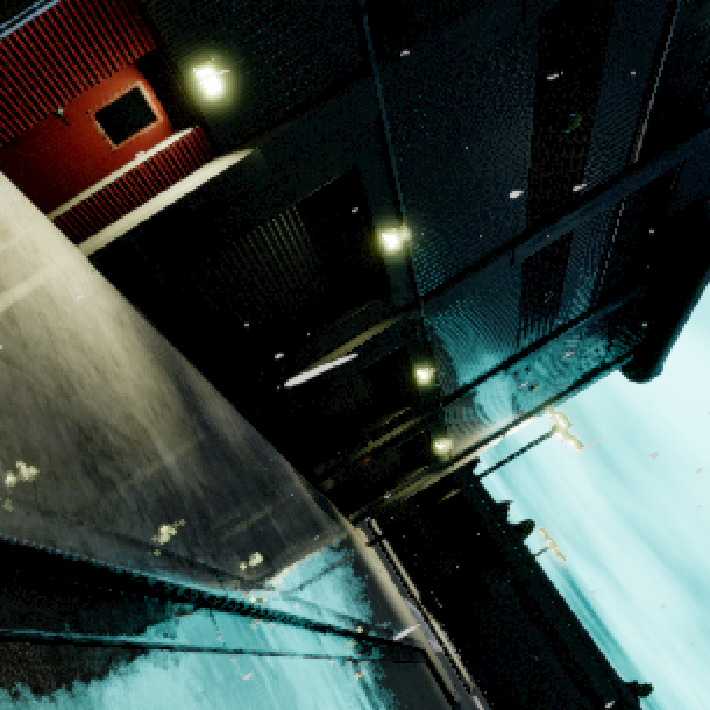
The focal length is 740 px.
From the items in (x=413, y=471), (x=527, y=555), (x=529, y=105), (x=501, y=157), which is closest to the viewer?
(x=529, y=105)

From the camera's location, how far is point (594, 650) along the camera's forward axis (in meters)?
74.5

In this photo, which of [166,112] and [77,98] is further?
[166,112]

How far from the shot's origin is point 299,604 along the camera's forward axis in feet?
35.1

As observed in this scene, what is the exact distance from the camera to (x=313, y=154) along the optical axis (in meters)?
11.2

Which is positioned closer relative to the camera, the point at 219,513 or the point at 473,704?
the point at 219,513

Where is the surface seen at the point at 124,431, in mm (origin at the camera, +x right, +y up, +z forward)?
(-2290, -746, 7154)

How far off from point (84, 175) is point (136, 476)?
15.4ft

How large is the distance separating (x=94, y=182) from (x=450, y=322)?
12.3 m

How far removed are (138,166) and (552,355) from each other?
819 inches

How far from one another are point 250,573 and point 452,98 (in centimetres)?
814

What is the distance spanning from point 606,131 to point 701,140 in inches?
154

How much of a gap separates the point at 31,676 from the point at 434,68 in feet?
32.3

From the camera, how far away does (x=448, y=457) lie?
32109mm

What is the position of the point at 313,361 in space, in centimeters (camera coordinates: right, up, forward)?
(-108, -11, 1769)

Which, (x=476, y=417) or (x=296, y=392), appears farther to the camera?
(x=476, y=417)

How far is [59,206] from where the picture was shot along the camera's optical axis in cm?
955

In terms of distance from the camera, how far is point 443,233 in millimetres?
16038

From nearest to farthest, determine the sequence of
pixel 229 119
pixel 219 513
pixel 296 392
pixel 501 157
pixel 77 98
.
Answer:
1. pixel 77 98
2. pixel 219 513
3. pixel 229 119
4. pixel 501 157
5. pixel 296 392

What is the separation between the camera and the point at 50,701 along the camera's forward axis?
3947 mm

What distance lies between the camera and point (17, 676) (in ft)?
12.4

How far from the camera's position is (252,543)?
10.1 m

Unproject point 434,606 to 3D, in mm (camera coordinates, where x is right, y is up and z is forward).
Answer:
(4969, -17054, 54399)
